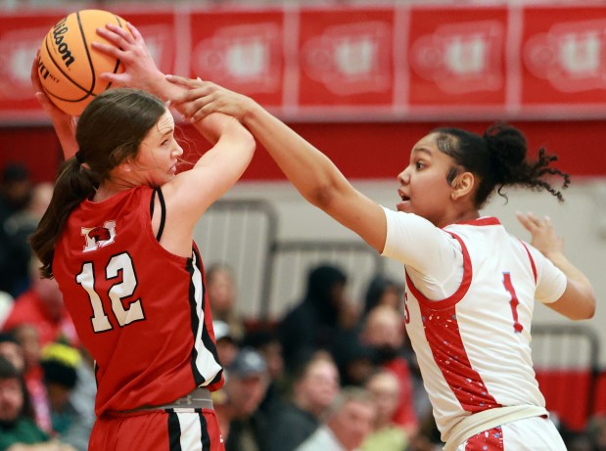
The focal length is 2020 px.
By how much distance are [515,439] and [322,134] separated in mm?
13478

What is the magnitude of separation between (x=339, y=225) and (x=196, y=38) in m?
2.71

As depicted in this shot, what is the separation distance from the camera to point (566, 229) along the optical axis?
2011 centimetres

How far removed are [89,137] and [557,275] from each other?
2194mm

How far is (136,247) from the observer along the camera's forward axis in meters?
6.82

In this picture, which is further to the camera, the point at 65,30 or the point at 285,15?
the point at 285,15

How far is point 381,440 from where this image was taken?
15.1m

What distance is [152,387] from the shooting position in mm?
6855

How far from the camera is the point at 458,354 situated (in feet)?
24.2

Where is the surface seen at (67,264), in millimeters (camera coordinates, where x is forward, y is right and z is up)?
(7077, -826, -137)

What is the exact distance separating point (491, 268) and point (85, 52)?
5.71 ft

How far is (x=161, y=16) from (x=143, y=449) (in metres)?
13.5

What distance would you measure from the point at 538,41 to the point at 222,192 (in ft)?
40.8

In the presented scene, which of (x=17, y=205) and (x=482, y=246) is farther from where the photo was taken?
(x=17, y=205)

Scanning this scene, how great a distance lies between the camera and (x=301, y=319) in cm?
1839

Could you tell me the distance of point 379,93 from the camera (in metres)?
19.7

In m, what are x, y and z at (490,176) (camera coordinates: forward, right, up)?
(7.96, 0.74, 0.19)

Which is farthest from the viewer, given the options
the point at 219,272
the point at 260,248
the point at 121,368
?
the point at 260,248

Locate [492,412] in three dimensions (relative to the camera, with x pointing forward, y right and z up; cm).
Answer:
(727, 68, -67)

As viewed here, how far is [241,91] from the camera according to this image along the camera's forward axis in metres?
19.8

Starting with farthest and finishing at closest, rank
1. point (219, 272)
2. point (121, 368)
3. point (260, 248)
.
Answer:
point (260, 248), point (219, 272), point (121, 368)

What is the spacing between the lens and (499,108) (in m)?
19.4

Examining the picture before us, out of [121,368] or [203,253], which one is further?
[203,253]
